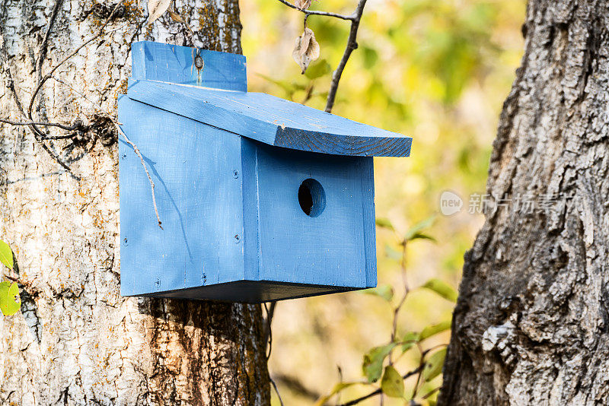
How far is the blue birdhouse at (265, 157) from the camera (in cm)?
453.9
